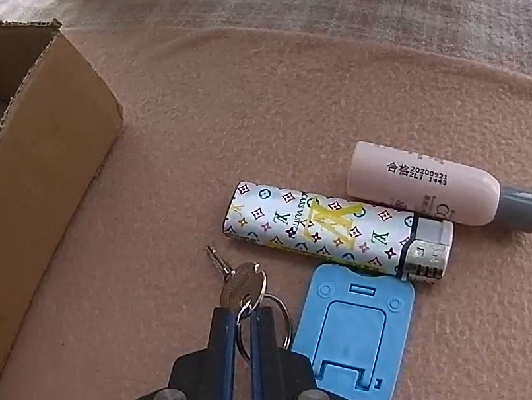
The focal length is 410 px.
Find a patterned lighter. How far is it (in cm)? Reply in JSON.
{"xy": [380, 239], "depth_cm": 13.1}
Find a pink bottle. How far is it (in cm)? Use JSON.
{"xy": [428, 186], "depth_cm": 12.6}
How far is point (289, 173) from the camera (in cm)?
16.2
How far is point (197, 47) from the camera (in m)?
0.209
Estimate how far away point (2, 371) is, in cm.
16.1
